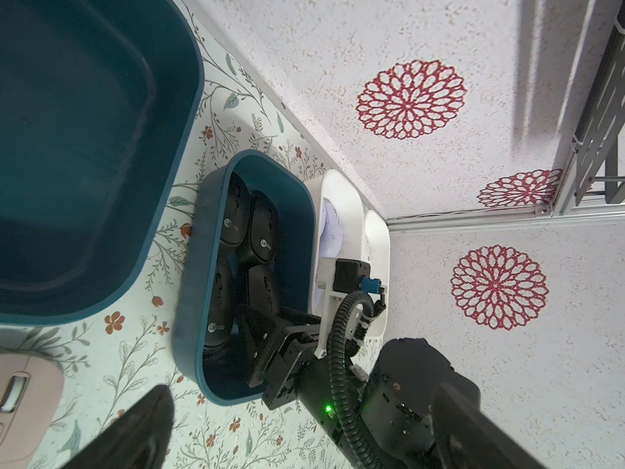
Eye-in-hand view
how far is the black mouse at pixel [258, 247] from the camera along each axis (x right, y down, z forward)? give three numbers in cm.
-6.2, 0.5, 35.1
